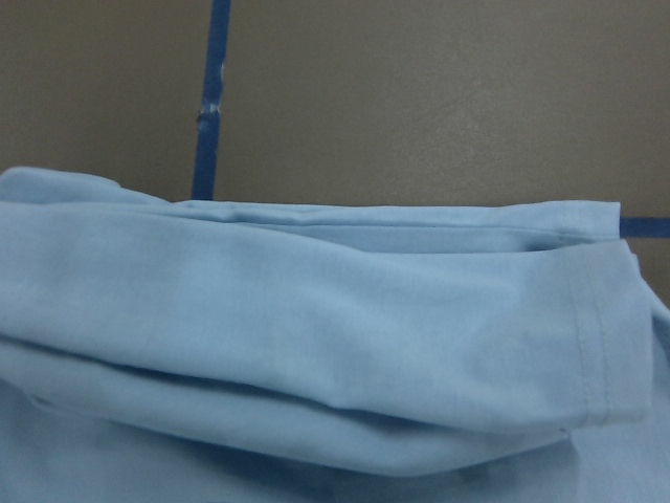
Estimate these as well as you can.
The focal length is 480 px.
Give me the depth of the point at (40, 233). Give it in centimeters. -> 19.3
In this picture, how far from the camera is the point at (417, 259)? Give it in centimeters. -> 19.9
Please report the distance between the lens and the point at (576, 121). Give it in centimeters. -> 24.3
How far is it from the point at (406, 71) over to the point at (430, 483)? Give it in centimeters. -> 19.3
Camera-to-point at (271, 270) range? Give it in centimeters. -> 19.0
